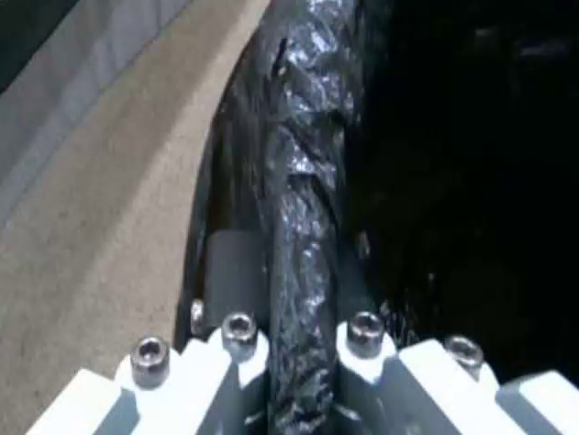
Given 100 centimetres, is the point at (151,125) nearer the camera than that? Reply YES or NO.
YES
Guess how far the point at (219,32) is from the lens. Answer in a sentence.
From the look of it, the point at (219,32) is 70.9 centimetres from the camera.
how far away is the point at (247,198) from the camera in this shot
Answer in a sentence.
The point at (247,198) is at a depth of 12.0 centimetres.
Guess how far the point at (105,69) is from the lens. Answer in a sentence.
The distance from the camera to the point at (105,69) is 61.1 centimetres.
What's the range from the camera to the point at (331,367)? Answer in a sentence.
The point at (331,367) lies at roughly 9.5 centimetres from the camera.
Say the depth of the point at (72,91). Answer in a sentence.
The point at (72,91) has a depth from the camera of 56.9 centimetres.
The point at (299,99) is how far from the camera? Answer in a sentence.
The estimated depth of the point at (299,99) from the camera is 11.1 centimetres.
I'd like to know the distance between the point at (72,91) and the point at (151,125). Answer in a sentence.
Measured in 3D, the distance from the point at (72,91) to the point at (151,125) is 11.0 centimetres.
